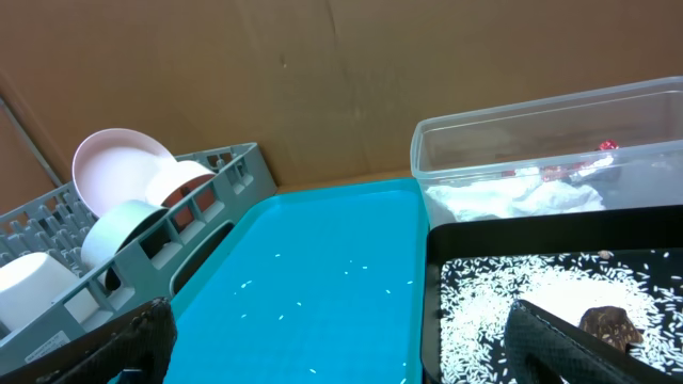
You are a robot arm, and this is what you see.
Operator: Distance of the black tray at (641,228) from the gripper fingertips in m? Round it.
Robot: about 0.35 m
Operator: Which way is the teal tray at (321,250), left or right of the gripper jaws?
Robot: left
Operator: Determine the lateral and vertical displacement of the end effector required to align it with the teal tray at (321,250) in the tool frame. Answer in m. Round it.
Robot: 0.02 m to the left, 0.19 m down
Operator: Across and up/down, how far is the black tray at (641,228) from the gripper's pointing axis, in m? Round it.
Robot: 0.28 m to the right, 0.09 m down
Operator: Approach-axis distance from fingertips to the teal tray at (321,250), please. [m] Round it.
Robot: about 0.31 m
